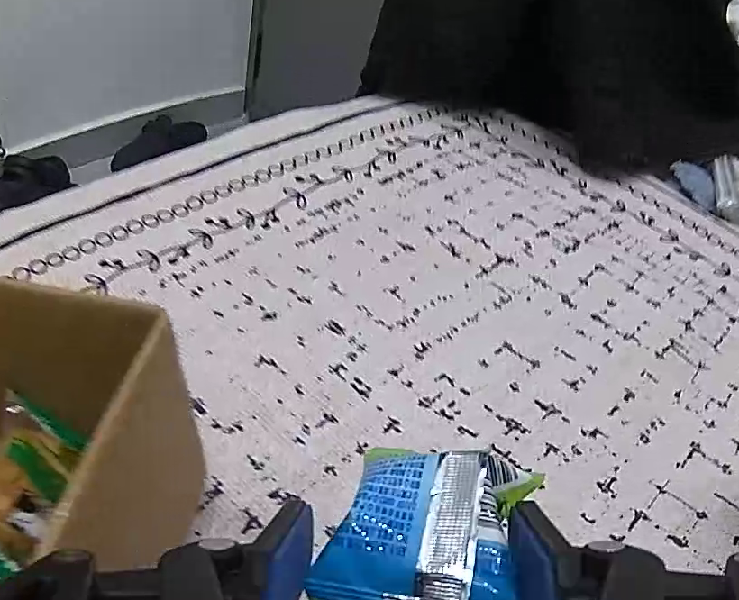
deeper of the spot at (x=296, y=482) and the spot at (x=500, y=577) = the spot at (x=296, y=482)
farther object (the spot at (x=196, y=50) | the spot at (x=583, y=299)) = the spot at (x=196, y=50)
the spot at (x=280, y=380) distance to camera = 29.2 cm
